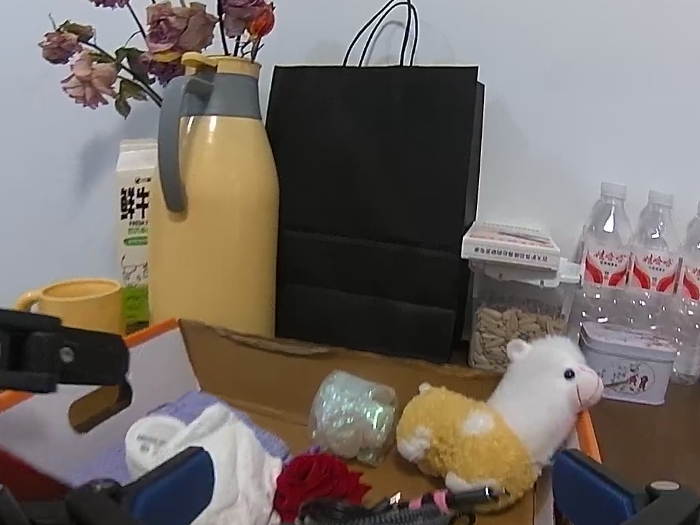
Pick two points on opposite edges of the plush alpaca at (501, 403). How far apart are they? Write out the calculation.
Real span ≈ 11.2 cm
Opposite edges: (444, 478), (554, 336)
Span in pixels = sqrt((554 - 444)^2 + (478 - 336)^2) = 180 px
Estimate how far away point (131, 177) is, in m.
0.56
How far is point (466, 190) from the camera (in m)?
0.52
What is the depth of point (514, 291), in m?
0.53
